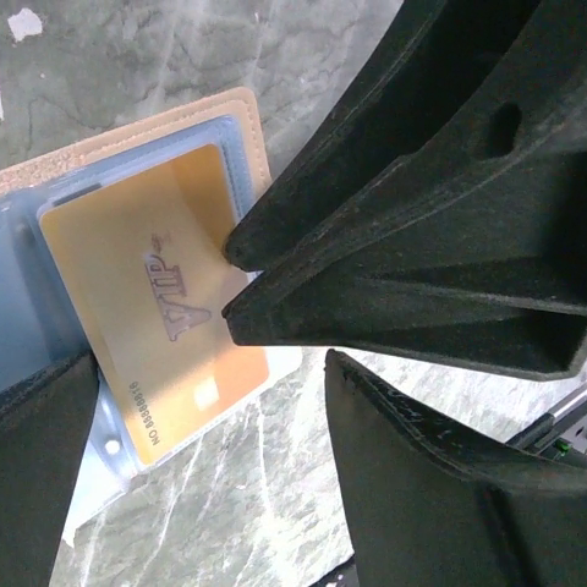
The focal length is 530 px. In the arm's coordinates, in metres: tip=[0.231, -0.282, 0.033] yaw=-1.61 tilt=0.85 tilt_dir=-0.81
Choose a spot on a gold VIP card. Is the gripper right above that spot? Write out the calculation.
Gold VIP card: at (136, 235)
Spot straight below the gripper: (180, 343)
Offset right in the image ≈ -0.013 m
Offset up in the image ≈ 0.035 m
Image right, in the arm's axes = (cos(yaw), sin(yaw)) = (cos(-1.61), sin(-1.61)) = (-0.039, -0.999)
Image up, in the arm's axes = (-sin(yaw), cos(yaw)) = (0.999, -0.039)
Move = offset right × image right + offset up × image up = -0.013 × (-0.039, -0.999) + 0.035 × (0.999, -0.039) = (0.035, 0.012) m
Goal = tip + move = (0.231, -0.282) + (0.035, 0.012) = (0.266, -0.270) m
Length of the move = √(0.035² + 0.012²) = 0.037 m
Lined up (within 0.02 m)? 0.037 ≥ 0.02, so no
